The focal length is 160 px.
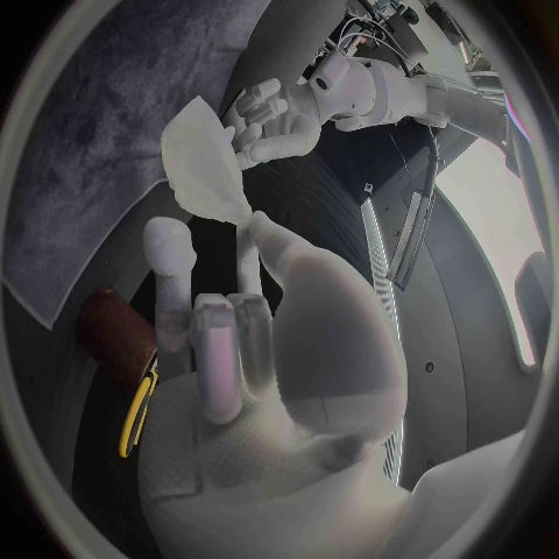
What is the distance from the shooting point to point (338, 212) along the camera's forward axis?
1.762 m

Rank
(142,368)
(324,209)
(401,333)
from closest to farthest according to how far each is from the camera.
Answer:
(142,368) → (401,333) → (324,209)

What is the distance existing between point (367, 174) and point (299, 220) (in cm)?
180.8

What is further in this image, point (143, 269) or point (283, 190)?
point (283, 190)

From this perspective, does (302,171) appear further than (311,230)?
Yes

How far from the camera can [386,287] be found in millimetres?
1530

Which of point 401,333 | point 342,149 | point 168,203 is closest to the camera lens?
point 168,203

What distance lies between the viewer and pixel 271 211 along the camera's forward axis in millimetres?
1165

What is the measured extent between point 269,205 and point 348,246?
3.275ft

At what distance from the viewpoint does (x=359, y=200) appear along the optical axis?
230.6 centimetres

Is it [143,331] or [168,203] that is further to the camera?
[168,203]

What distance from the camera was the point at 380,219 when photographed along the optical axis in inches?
76.60

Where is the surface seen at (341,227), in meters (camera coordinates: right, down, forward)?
(0.770, -0.480, 1.676)

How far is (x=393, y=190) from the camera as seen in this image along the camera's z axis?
1882 mm

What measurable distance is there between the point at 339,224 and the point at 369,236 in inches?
27.91

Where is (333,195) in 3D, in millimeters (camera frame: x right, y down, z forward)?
(775, -897, 1877)

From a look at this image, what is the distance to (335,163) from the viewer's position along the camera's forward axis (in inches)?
83.14

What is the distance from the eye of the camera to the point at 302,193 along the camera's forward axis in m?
1.474

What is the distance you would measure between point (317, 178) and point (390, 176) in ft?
4.938

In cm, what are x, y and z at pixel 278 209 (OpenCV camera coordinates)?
(3.0, -45.6, 121.5)

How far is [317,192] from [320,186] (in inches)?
7.01

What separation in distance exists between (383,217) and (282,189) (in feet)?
5.351

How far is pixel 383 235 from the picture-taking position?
180.3cm
